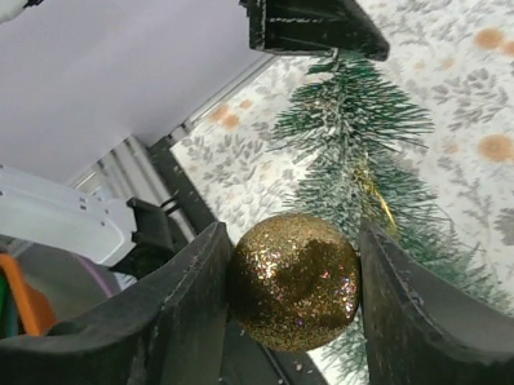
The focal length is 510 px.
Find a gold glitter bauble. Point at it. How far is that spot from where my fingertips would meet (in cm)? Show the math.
Where the fingertips would meet: pixel (290, 237), depth ~ 14.9 cm
Gold glitter bauble: pixel (293, 274), depth ~ 12.7 cm
Ahead = object depth - fingertip depth = 12.7 - 14.9 = -2.2 cm
Right of the fingertips ~ 0.1 cm
Down from the fingertips ~ 0.7 cm
Distance = sqrt(ahead**2 + right**2 + down**2) = sqrt((-2.2)**2 + 0.1**2 + 0.7**2) = 2.3 cm
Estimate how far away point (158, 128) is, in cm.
90.5
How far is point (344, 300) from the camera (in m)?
0.087
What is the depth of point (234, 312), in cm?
8.3
